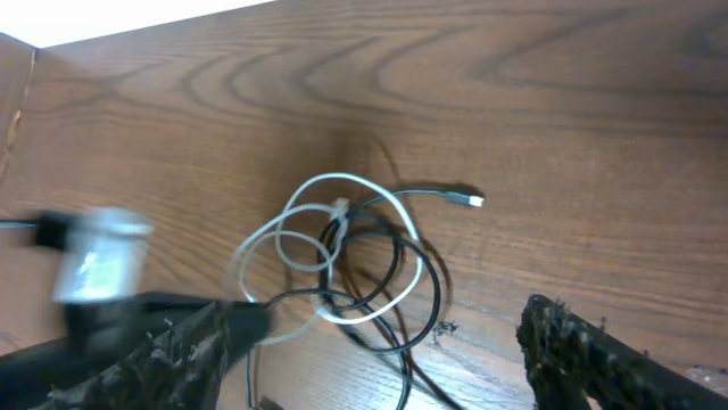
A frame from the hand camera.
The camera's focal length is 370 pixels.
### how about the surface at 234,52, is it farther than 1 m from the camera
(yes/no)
no

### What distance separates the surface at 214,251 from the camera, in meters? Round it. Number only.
0.42

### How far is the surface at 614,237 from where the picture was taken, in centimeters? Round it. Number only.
25

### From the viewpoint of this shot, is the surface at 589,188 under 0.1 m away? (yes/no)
no

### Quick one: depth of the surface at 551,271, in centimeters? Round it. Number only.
26

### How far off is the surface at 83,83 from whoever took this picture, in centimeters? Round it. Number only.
64

